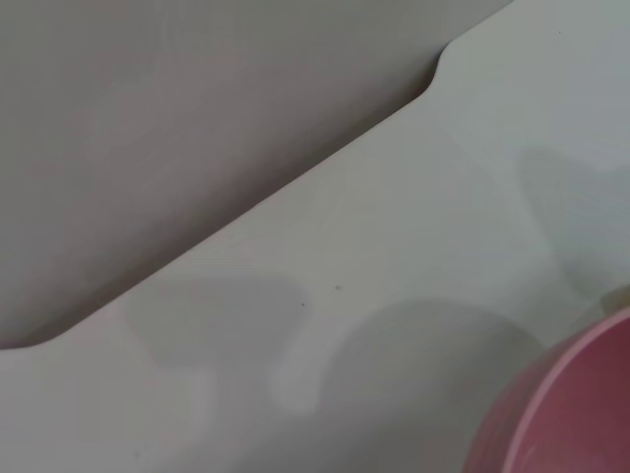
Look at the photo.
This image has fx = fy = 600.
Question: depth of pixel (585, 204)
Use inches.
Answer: 15.4 inches

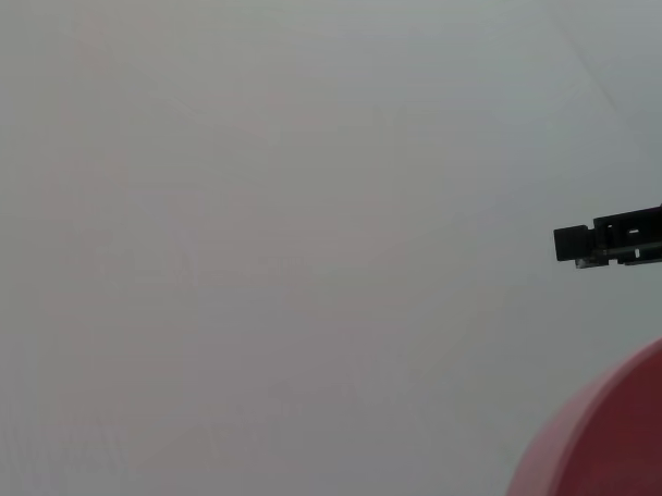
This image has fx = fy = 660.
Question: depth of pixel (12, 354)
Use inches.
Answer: 20.3 inches

